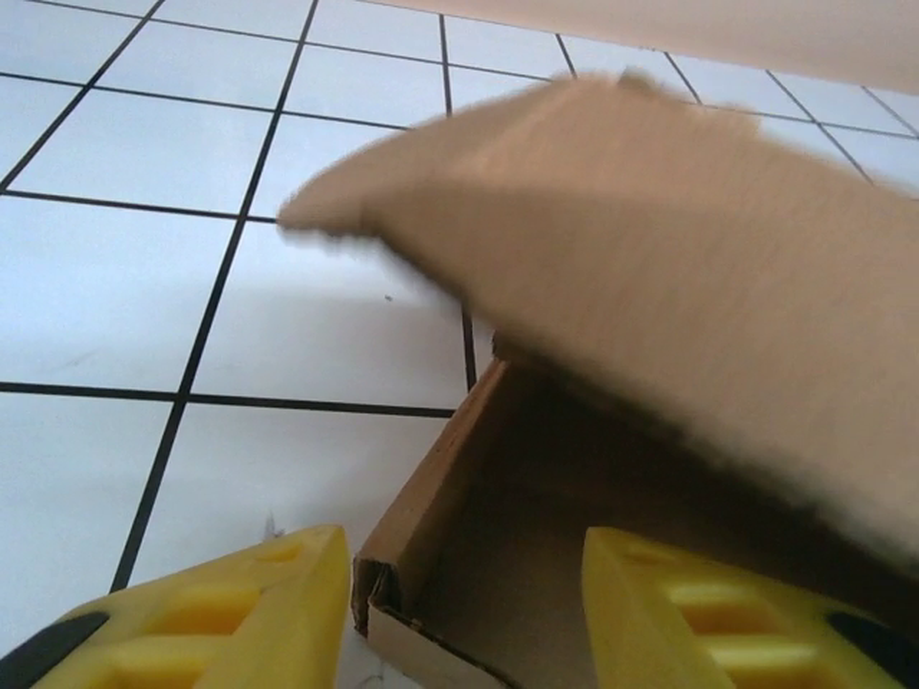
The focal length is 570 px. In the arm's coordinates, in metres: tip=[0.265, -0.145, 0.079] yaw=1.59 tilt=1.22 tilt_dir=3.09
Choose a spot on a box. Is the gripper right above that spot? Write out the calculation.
Box: at (467, 596)
Spot straight below the gripper: (418, 650)
Gap right in the image ≈ 0.016 m
Gap up in the image ≈ 0.022 m
Image right, in the arm's axes = (cos(yaw), sin(yaw)) = (cos(1.59), sin(1.59)) = (-0.019, 1.000)
Image up, in the arm's axes = (-sin(yaw), cos(yaw)) = (-1.000, -0.019)
Move = gap right * image right + gap up * image up = 0.016 * (-0.019, 1.000) + 0.022 * (-1.000, -0.019) = (-0.022, 0.016) m
New position = tip + move = (0.265, -0.145) + (-0.022, 0.016) = (0.243, -0.129) m
Length of the move = sqrt((-0.022)^2 + 0.016^2) = 0.027 m
Lined up (within 0.02 m)? 0.027 >= 0.02, so no
